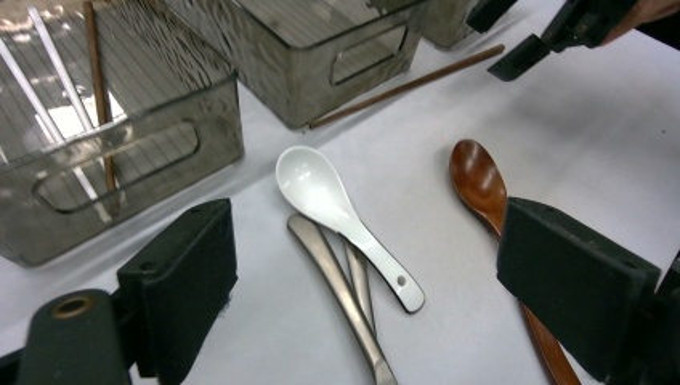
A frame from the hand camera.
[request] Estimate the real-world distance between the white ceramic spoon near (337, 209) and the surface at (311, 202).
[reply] ~0.7 inches
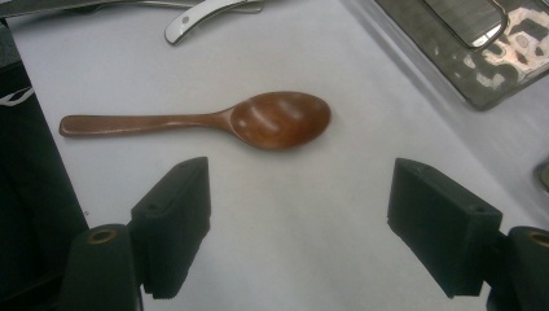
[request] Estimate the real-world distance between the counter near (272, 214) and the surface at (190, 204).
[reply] ~4.2 inches
